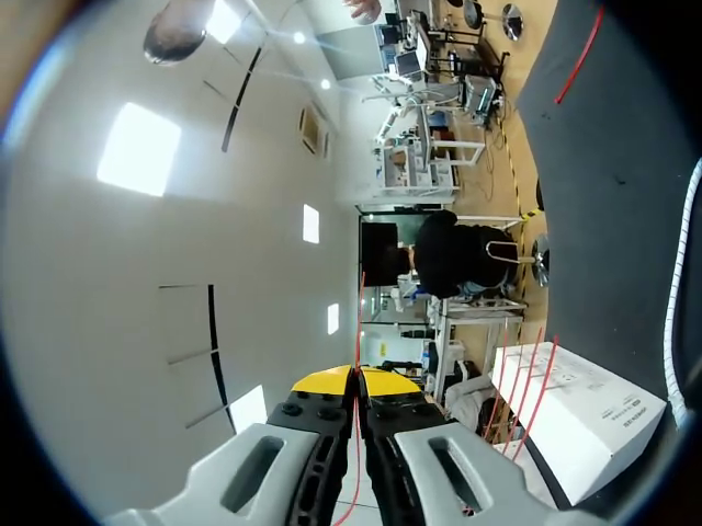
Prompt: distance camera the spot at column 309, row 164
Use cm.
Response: 361

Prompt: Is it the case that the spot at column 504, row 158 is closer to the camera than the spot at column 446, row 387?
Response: Yes

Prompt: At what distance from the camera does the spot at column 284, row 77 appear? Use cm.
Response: 247

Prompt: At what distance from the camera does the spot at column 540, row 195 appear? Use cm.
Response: 46

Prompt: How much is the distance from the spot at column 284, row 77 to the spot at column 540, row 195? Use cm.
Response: 370

